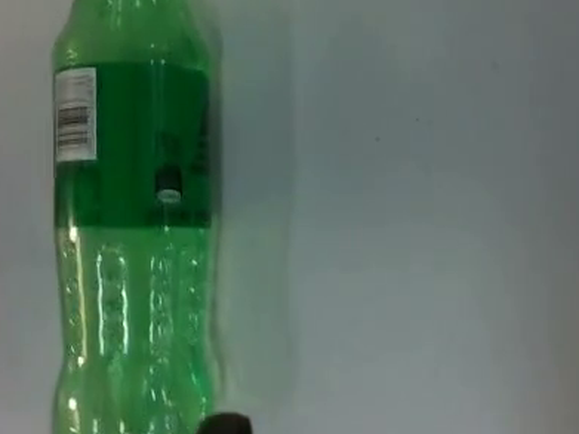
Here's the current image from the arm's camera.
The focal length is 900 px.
1. Which one is farther, camera-wise: point (139, 165) or point (213, 52)?
point (213, 52)
2. Find the distance between point (58, 354) and the camera.
~0.393 meters
3. How distant is point (58, 354) from point (139, 165)?
~0.112 meters
